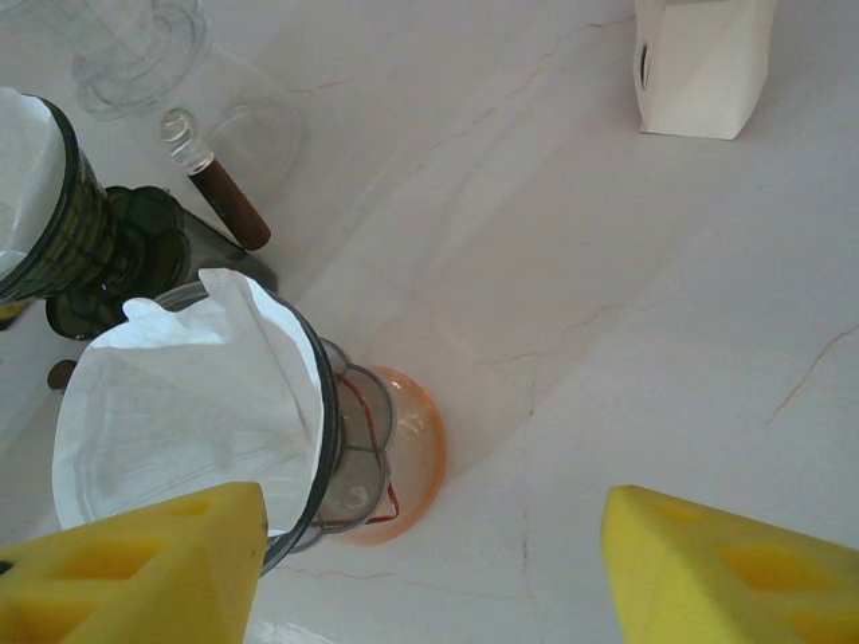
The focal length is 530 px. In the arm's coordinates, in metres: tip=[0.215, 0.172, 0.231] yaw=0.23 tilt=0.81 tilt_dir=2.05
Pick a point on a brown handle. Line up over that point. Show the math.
Brown handle: pixel (231, 204)
Where the gripper would land: (530, 499)
Gap right in the picture ≈ -0.176 m
Gap up in the picture ≈ 0.179 m
Picture right, in the arm's axes = (cos(yaw), sin(yaw)) = (cos(0.23), sin(0.23)) = (0.974, 0.228)
Picture up, in the arm's axes = (-sin(yaw), cos(yaw)) = (-0.228, 0.974)
Move = gap right * picture right + gap up * picture up = -0.176 * (0.974, 0.228) + 0.179 * (-0.228, 0.974) = (-0.212, 0.134) m
Target = tip + move = (0.215, 0.172) + (-0.212, 0.134) = (0.003, 0.306) m
Length of the move = sqrt((-0.212)^2 + 0.134^2) = 0.251 m
Lined up already (within 0.02 m)? 0.251 >= 0.02, so no
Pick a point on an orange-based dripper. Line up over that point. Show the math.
Orange-based dripper: pixel (383, 463)
Where the gripper would land: (530, 499)
Gap right in the picture ≈ -0.056 m
Gap up in the picture ≈ 0.015 m
Picture right, in the arm's axes = (cos(yaw), sin(yaw)) = (cos(0.23), sin(0.23)) = (0.974, 0.228)
Picture up, in the arm's axes = (-sin(yaw), cos(yaw)) = (-0.228, 0.974)
Move = gap right * picture right + gap up * picture up = -0.056 * (0.974, 0.228) + 0.015 * (-0.228, 0.974) = (-0.058, 0.002) m
Target = tip + move = (0.215, 0.172) + (-0.058, 0.002) = (0.157, 0.174) m
Length of the move = sqrt((-0.058)^2 + 0.002^2) = 0.058 m
Lined up already (within 0.02 m)? 0.058 >= 0.02, so no
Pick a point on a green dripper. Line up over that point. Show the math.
Green dripper: pixel (54, 215)
Where the gripper would land: (530, 499)
Gap right in the picture ≈ -0.174 m
Gap up in the picture ≈ 0.109 m
Picture right, in the arm's axes = (cos(yaw), sin(yaw)) = (cos(0.23), sin(0.23)) = (0.974, 0.228)
Picture up, in the arm's axes = (-sin(yaw), cos(yaw)) = (-0.228, 0.974)
Move = gap right * picture right + gap up * picture up = -0.174 * (0.974, 0.228) + 0.109 * (-0.228, 0.974) = (-0.194, 0.066) m
Target = tip + move = (0.215, 0.172) + (-0.194, 0.066) = (0.021, 0.238) m
Length of the move = sqrt((-0.194)^2 + 0.066^2) = 0.205 m
Lined up already (within 0.02 m)? 0.205 >= 0.02, so no
